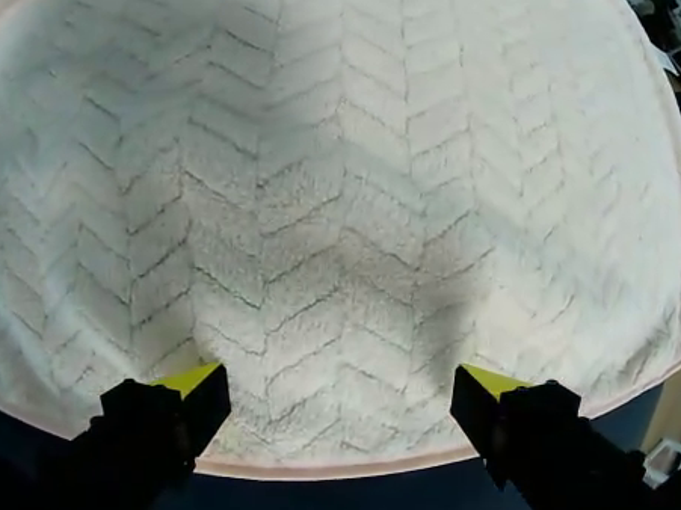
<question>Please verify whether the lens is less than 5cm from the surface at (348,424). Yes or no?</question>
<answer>No</answer>
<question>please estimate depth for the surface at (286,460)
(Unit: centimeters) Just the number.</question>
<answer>10.2</answer>
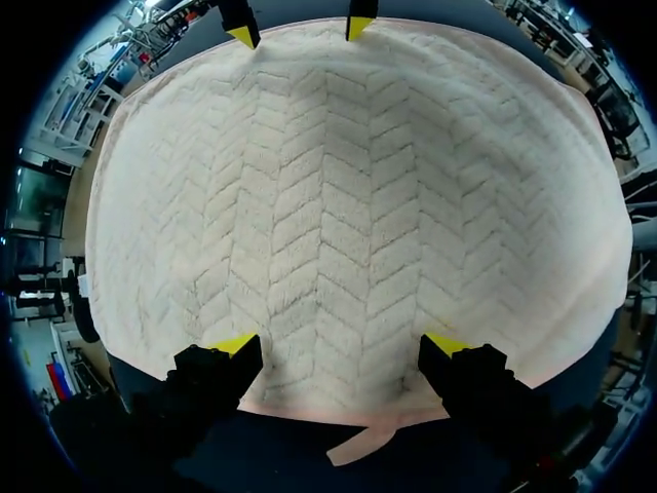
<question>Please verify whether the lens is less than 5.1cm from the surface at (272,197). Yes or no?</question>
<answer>No</answer>
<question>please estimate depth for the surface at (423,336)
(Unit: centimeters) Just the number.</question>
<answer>10.0</answer>
